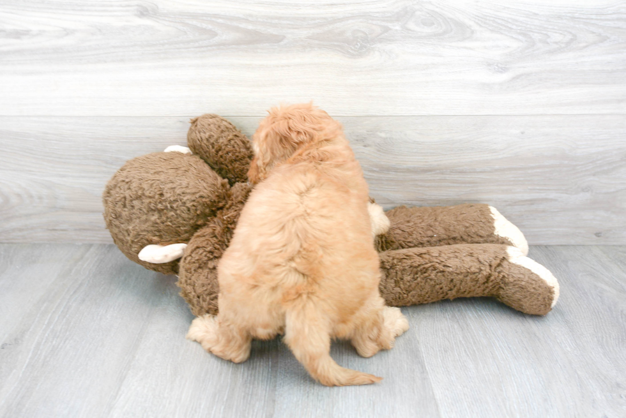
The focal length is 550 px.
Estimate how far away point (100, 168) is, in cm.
83.0
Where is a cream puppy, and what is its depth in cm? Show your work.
Location: (302, 253)
Endpoints: (304, 104), (310, 374)
Span in the image = √((310 − 304)² + (374 − 104)²) = 270 px
Actual span ≈ 29.3 cm
Depth = focal length × actual span / span in the image = 550 × 29.3 / 270 = 59.7 cm
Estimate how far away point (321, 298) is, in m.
0.564
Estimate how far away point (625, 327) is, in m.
0.720
